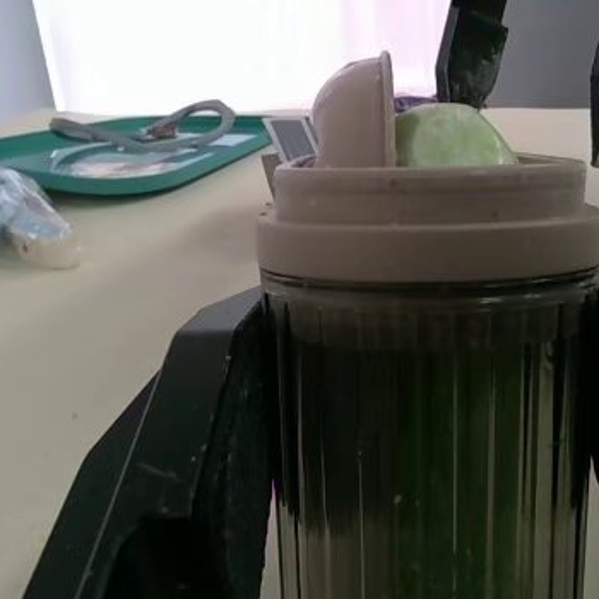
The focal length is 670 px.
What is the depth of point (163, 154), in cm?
53.6
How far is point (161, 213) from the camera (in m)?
0.421
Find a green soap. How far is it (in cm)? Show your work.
Location: (435, 134)
Endpoints: (396, 136), (498, 133)
Size in pixels = sqrt((498 - 396)^2 + (136 - 133)^2) = 102 px
Physical size: about 1.4 cm
Depth = focal length * physical size / size in pixels = 670 * 1.4 / 102 = 9.2 cm
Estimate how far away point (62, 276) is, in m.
0.338
